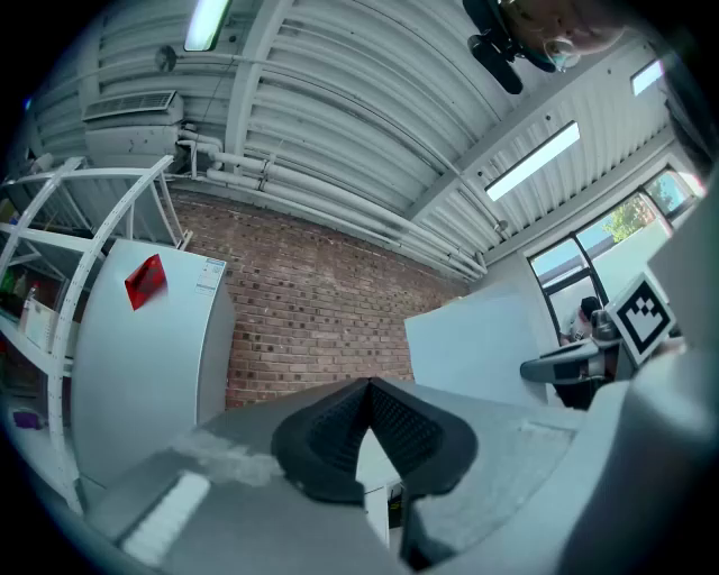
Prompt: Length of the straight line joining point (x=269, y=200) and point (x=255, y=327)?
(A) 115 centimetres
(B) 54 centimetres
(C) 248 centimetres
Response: A

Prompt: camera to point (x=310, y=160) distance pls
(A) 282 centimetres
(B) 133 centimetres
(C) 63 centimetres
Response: B

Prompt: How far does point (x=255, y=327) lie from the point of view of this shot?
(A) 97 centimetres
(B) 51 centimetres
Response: A

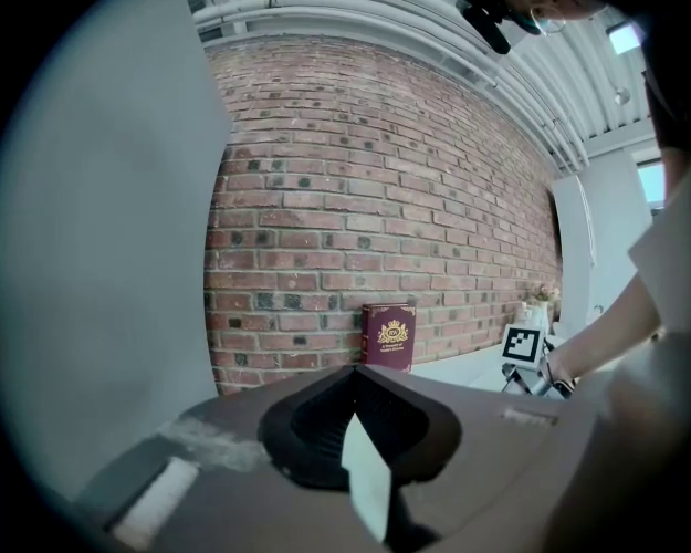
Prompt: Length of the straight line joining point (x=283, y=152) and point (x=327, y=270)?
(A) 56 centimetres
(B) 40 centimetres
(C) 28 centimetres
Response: B

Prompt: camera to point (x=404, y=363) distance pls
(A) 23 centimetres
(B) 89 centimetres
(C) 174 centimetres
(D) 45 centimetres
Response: D

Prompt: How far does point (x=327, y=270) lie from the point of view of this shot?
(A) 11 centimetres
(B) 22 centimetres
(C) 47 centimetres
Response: C

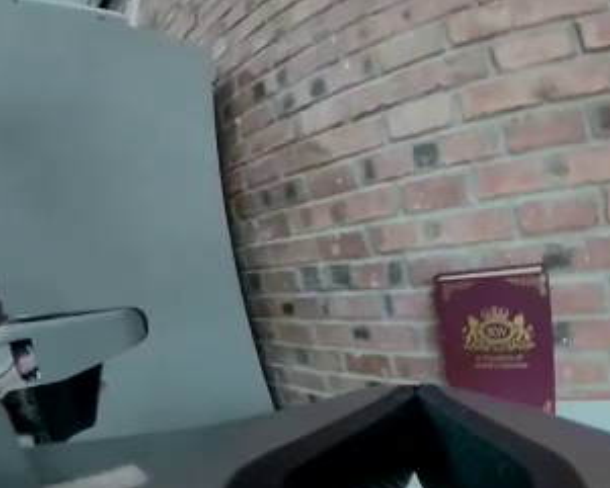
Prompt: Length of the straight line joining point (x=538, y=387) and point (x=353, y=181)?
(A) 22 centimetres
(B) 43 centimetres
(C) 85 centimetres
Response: B

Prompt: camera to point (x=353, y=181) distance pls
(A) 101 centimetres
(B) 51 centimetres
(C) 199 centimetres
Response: B

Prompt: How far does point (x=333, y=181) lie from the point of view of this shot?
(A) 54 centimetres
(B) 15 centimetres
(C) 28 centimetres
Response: A

